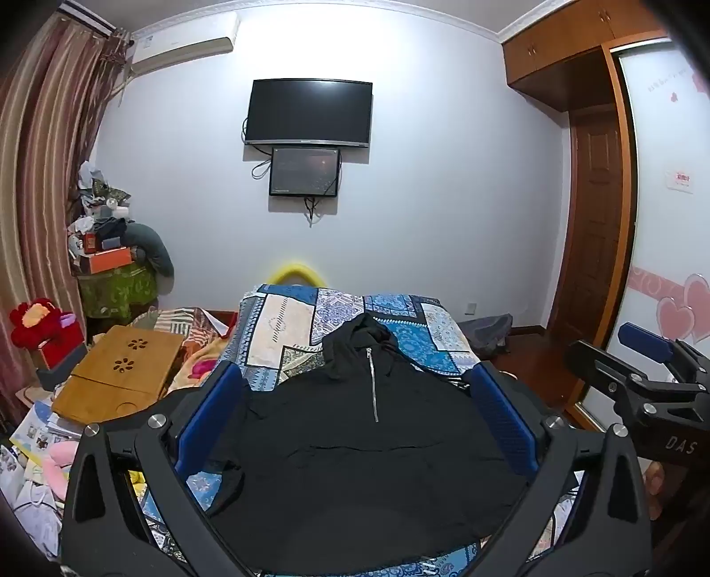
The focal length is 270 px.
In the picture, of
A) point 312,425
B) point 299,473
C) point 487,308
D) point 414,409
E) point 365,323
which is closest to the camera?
point 299,473

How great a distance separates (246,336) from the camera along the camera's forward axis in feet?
2.273

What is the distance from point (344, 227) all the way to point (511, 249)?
48.99 inches

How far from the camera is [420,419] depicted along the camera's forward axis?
45.9 cm

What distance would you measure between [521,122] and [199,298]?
2.630 meters

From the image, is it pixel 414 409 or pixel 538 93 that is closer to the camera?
pixel 414 409

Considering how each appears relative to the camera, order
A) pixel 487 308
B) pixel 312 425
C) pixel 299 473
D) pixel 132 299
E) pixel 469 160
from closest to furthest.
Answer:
pixel 299 473 → pixel 312 425 → pixel 132 299 → pixel 469 160 → pixel 487 308

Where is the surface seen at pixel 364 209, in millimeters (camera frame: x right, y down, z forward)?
(54, -455, 1568)

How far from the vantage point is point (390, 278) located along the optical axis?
1723 millimetres

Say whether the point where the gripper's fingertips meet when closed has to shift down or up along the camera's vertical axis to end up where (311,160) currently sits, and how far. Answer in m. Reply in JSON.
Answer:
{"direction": "up", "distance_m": 0.724}

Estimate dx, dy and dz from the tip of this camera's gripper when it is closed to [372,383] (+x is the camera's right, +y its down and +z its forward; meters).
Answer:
(0.036, 0.167, 0.411)

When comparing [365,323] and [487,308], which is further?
[487,308]

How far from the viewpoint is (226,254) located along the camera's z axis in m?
1.532

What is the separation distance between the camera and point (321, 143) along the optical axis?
4.464 ft

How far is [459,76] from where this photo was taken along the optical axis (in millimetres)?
1355

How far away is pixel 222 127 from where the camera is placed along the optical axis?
1.294 m

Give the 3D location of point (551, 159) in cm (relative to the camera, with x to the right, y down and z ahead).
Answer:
(158.8, -102.8, 160.8)

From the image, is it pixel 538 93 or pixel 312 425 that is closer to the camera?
pixel 312 425

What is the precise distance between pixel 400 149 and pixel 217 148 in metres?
1.112

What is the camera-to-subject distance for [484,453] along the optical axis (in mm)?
349

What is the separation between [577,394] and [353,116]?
1964 millimetres

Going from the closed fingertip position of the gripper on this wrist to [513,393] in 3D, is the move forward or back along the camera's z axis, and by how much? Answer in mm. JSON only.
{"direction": "back", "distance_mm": 43}

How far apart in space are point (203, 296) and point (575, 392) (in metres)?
2.289

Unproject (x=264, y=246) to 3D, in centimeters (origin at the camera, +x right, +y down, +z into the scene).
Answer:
(-54.7, -23.8, 155.7)

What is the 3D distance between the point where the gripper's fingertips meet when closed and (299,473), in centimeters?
30.9

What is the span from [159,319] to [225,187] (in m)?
0.867

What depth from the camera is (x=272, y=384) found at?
0.587m
